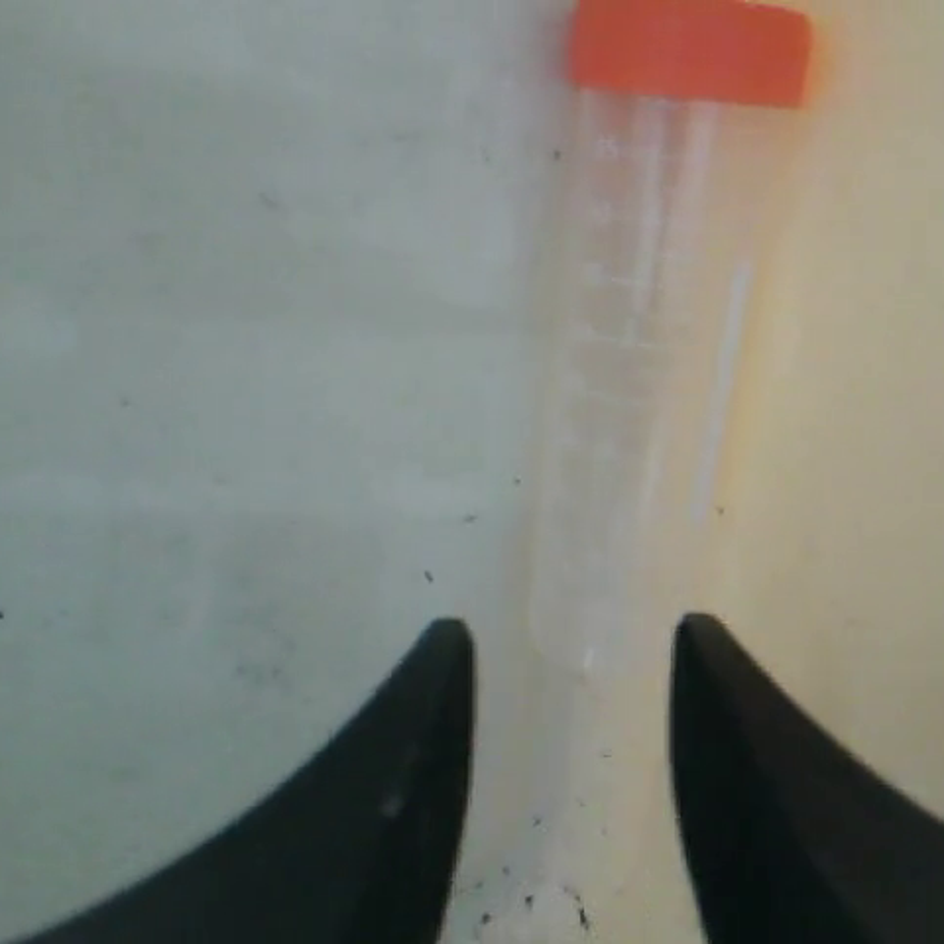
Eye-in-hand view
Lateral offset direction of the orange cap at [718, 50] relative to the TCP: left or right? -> right
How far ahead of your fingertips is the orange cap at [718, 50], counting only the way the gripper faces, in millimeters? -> around 36 mm
